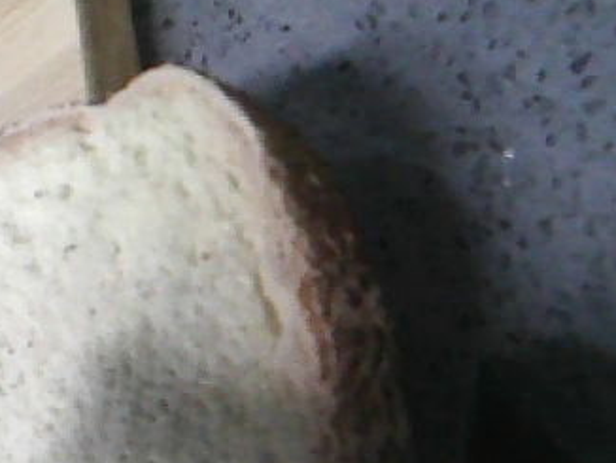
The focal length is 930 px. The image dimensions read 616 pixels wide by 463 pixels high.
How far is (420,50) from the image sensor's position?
153 millimetres

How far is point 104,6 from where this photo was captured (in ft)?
0.613

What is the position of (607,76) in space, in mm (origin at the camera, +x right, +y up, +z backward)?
(41, 22, -134)

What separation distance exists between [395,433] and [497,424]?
0.046 feet

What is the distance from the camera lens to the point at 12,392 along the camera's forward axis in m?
0.145

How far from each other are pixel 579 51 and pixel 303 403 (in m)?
0.065

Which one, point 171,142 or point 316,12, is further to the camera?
point 316,12

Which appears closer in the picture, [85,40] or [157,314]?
[157,314]

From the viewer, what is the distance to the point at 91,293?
0.454 feet

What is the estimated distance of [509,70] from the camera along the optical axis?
14.3 cm

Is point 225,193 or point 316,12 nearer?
point 225,193

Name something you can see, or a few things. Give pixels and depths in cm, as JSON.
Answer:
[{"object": "bread", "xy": [106, 384], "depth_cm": 13.3}]

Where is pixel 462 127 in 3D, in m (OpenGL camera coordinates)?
(0.023, 0.016, -0.146)

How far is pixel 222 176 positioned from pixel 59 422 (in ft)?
0.148

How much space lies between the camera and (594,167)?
133mm

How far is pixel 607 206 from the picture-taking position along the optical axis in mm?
131

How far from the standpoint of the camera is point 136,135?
0.139 meters

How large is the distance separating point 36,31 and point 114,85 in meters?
0.024
